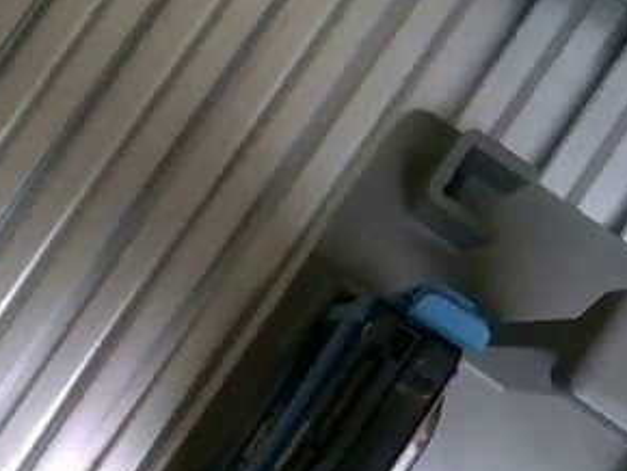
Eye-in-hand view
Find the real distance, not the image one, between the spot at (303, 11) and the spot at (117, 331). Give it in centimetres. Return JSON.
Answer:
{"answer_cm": 14.7}
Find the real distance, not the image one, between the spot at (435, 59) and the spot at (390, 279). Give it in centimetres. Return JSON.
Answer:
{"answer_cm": 9.0}
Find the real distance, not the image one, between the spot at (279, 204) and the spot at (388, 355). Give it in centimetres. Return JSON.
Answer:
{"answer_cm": 16.4}
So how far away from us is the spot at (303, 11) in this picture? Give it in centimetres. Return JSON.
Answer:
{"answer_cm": 34.7}
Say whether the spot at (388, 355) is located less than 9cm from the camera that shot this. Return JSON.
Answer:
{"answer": false}
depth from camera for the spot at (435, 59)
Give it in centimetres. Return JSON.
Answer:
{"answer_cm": 35.0}
